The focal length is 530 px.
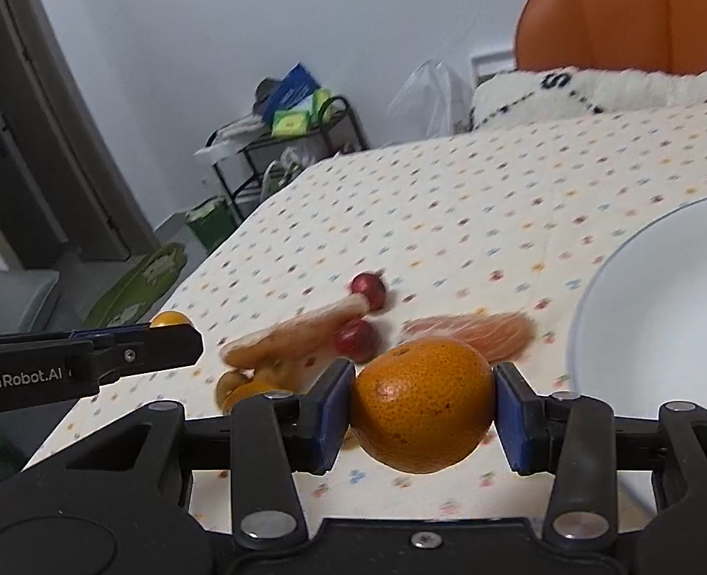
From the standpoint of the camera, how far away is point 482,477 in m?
0.210

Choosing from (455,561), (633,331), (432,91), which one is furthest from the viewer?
(432,91)

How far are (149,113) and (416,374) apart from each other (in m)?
2.711

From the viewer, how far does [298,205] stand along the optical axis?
1.748ft

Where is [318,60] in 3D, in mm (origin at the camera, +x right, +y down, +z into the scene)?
(-151, -850, 1883)

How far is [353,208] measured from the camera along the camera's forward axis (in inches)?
18.70

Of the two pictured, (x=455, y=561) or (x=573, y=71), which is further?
(x=573, y=71)

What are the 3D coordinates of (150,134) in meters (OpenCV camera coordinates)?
(-1.073, -0.765, 2.549)

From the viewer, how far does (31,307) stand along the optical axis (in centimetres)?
137.8

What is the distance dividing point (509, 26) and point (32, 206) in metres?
3.356

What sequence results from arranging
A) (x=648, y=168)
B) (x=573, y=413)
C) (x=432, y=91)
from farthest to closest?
1. (x=432, y=91)
2. (x=648, y=168)
3. (x=573, y=413)

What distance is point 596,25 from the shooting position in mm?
679

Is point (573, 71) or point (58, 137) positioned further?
point (58, 137)

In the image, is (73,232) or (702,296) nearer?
(702,296)

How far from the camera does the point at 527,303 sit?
0.285 meters

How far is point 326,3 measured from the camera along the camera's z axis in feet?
5.626

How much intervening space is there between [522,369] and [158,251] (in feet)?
9.012

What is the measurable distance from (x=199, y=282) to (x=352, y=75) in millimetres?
1602

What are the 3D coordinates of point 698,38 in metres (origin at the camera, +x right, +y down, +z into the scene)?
(0.473, -0.344, 0.565)

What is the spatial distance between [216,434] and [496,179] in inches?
14.61

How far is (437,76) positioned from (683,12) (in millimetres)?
989

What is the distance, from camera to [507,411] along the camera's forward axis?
11.3 cm

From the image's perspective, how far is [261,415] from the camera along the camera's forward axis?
0.094 metres
